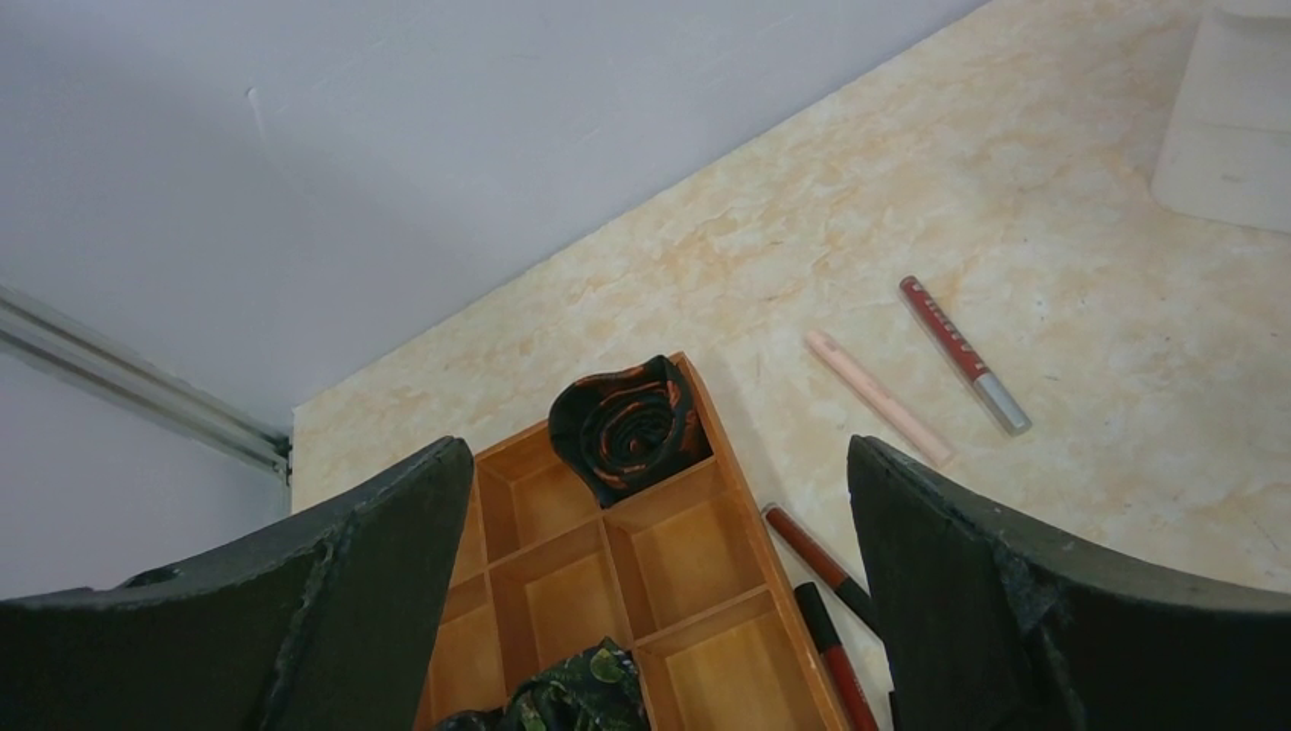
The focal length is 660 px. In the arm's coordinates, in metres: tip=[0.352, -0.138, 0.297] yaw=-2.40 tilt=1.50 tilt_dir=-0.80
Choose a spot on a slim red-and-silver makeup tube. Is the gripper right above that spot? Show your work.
Slim red-and-silver makeup tube: pixel (970, 364)
Where the gripper would land: (846, 675)
Offset right in the picture: about 0.106 m
Offset up in the picture: about 0.173 m
Picture right, in the arm's axes = (cos(yaw), sin(yaw)) = (cos(-2.40), sin(-2.40)) = (-0.737, -0.675)
Picture up, in the arm's axes = (-sin(yaw), cos(yaw)) = (0.675, -0.737)
Move = offset right * picture right + offset up * picture up = 0.106 * (-0.737, -0.675) + 0.173 * (0.675, -0.737) = (0.039, -0.199) m
Goal = tip + move = (0.352, -0.138) + (0.039, -0.199) = (0.391, -0.337) m
Length of the move = sqrt(0.039^2 + (-0.199)^2) = 0.203 m
Lined up (within 0.02 m)? 0.203 >= 0.02, so no
